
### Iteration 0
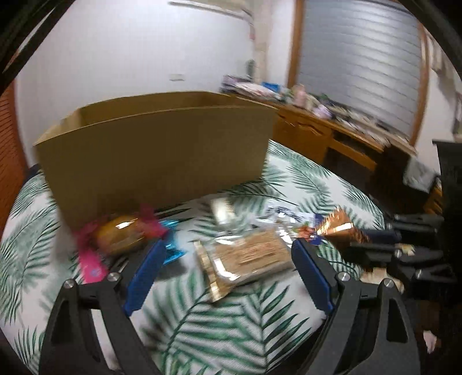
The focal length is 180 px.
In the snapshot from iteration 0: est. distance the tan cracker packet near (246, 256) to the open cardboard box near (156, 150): 0.135 metres

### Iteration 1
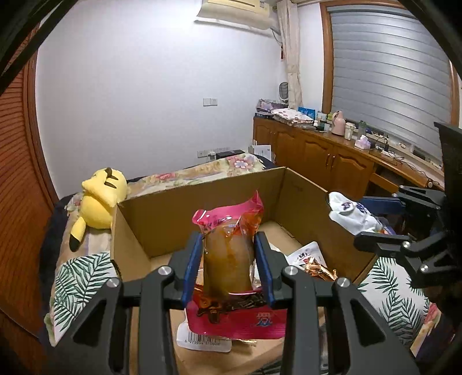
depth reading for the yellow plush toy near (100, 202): 0.618 metres
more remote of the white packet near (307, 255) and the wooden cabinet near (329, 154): the wooden cabinet
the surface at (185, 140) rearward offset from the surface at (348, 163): 0.698 metres
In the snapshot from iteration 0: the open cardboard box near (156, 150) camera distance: 0.165 metres

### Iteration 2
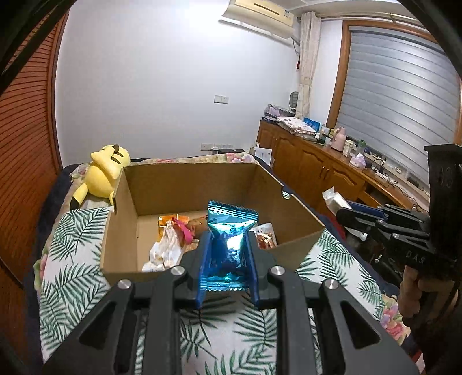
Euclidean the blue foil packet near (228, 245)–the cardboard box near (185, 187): 0.285 metres
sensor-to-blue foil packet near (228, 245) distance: 0.115 metres
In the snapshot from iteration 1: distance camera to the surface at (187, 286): 0.071 metres
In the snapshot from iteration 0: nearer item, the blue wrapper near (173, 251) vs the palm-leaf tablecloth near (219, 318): the palm-leaf tablecloth
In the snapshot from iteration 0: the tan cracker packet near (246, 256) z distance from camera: 0.153 metres
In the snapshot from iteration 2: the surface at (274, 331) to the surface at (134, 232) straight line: 0.306 metres
